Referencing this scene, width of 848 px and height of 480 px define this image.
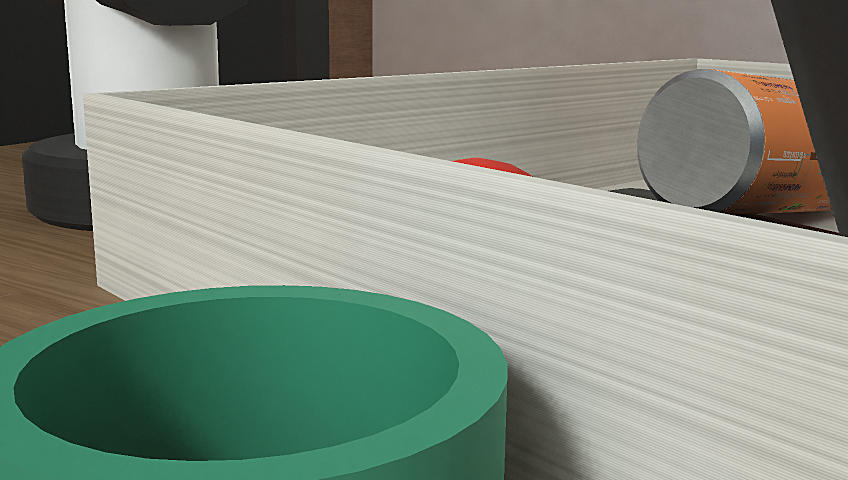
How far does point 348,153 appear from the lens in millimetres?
240

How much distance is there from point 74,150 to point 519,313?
0.347 m

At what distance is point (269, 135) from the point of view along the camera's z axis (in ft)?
0.873

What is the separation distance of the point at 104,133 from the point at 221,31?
0.570 metres

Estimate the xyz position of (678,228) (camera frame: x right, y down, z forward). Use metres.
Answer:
(0.045, -0.002, 0.169)

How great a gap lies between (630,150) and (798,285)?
1.434 feet

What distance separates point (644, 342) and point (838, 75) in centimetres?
6.9

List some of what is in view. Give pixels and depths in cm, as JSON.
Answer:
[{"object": "can", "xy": [730, 145], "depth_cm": 41.7}]

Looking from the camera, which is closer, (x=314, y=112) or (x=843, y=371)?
(x=843, y=371)

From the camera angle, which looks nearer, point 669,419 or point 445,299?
point 669,419

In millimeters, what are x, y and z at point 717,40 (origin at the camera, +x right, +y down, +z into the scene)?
(831, -565, 2724)

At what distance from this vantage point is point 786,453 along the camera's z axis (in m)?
0.160

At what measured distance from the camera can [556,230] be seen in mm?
191

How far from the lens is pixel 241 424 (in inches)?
8.41

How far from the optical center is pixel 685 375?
0.173 metres

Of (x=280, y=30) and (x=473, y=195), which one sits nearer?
(x=473, y=195)

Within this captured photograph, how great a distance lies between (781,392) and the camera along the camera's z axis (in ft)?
0.522

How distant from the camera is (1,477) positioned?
0.135 metres
